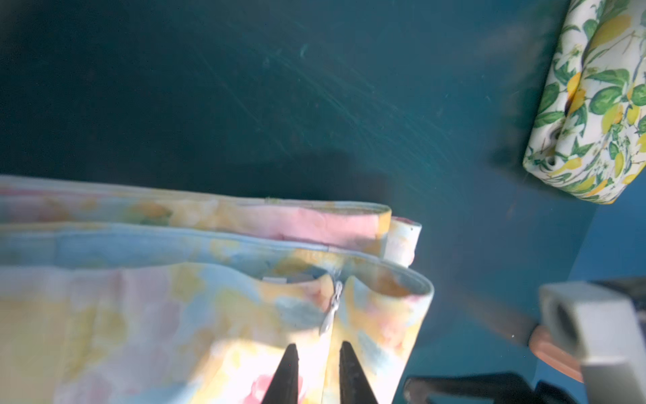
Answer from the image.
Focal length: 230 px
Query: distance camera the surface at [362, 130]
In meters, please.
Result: 0.120 m
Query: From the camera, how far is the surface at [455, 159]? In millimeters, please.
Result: 164 mm
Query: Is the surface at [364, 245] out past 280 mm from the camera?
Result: No
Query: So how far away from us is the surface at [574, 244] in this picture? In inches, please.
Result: 14.4 in
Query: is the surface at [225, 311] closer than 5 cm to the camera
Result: No
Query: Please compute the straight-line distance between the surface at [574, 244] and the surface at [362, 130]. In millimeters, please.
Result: 471 mm
